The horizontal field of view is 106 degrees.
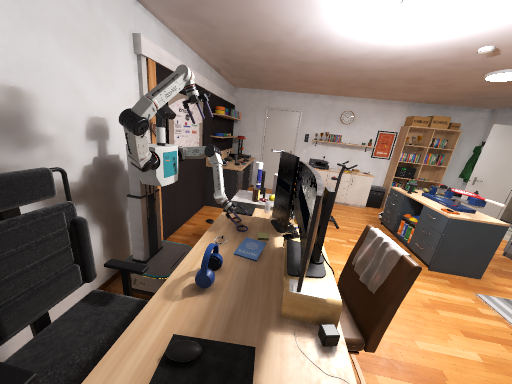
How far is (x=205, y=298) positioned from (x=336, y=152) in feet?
15.427

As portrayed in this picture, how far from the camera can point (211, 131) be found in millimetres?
3555

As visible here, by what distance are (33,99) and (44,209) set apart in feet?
2.297

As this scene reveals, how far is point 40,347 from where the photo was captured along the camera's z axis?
2.725ft

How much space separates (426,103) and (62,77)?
5858mm

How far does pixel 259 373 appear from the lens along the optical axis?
2.033 feet

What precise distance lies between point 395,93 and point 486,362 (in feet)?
12.953

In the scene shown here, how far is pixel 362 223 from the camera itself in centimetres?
372.1

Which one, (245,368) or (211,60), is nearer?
(245,368)

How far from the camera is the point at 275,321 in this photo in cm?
79.6

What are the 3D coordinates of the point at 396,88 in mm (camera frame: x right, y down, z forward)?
(2414, -1779, 3357)

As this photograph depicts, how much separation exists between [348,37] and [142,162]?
2.151 metres

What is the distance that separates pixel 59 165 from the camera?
1.251m

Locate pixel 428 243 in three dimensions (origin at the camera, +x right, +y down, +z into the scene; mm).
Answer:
(2236, 668, 2533)

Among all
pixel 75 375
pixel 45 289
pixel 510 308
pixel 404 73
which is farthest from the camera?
pixel 404 73

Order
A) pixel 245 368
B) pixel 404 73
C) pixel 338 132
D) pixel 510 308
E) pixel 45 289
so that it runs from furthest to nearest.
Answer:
pixel 338 132 > pixel 404 73 > pixel 510 308 > pixel 45 289 > pixel 245 368

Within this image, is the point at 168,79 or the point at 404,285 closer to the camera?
the point at 404,285

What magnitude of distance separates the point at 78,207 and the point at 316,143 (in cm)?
454.2

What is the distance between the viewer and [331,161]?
4848mm

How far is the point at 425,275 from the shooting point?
2393 millimetres

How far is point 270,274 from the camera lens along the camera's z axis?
1.056 m

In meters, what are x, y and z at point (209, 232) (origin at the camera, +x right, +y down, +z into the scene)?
(-0.334, 0.291, 1.404)
